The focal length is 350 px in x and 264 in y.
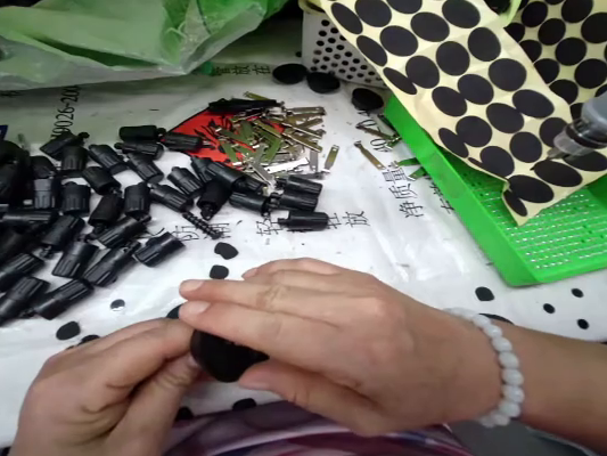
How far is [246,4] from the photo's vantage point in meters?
0.214

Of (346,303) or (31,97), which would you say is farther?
(31,97)

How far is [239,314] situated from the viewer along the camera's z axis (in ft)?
0.508

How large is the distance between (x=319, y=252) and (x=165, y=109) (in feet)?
0.771

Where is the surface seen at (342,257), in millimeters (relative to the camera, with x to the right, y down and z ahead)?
(29, 27, 278)

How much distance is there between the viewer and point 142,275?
0.825ft

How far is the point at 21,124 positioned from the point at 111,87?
9.3 centimetres

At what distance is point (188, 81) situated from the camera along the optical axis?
0.343m

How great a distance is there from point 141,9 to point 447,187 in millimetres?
329

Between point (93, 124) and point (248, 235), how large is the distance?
0.659ft

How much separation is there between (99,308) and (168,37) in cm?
26.6

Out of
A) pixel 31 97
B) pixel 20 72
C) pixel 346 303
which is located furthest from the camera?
pixel 31 97

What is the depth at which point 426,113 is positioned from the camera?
290mm

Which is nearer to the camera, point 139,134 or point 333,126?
point 139,134

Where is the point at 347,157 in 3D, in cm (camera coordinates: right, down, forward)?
(4.2, -8.8, 32.7)

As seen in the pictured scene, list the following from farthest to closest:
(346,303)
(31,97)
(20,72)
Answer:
(31,97), (20,72), (346,303)

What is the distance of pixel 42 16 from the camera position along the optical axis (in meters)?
0.242

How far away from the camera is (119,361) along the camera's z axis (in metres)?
0.158

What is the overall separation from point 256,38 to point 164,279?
15.03 inches

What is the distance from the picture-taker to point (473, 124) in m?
0.304

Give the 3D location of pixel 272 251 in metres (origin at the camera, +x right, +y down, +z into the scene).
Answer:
(-0.023, 0.022, 0.275)

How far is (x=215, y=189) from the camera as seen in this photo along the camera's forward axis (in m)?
0.273
